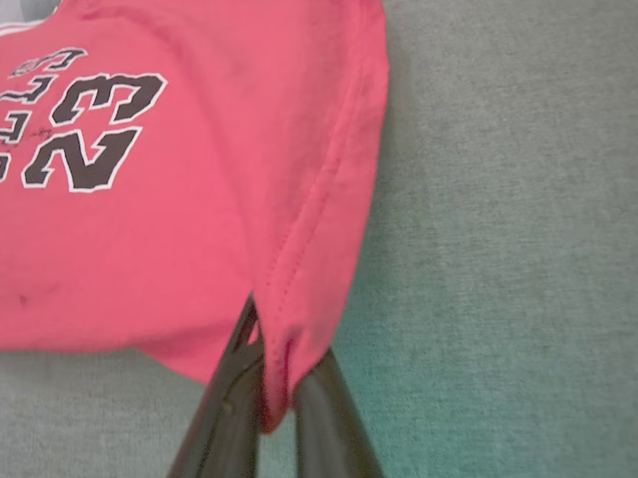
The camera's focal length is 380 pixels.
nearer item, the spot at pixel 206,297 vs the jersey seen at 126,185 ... spot at pixel 206,297
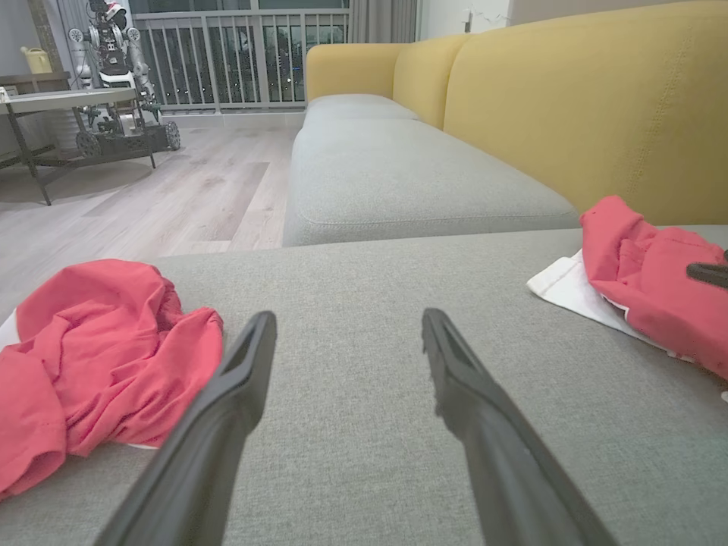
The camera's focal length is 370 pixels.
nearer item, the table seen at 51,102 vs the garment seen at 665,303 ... garment
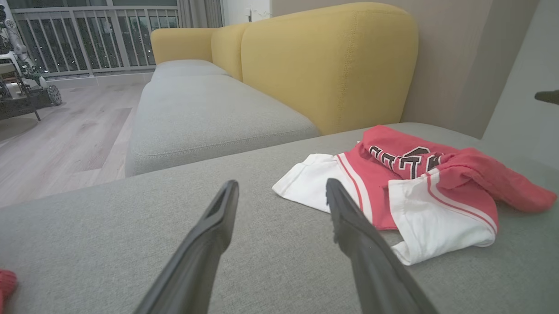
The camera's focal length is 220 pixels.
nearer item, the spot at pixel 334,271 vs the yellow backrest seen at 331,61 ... spot at pixel 334,271
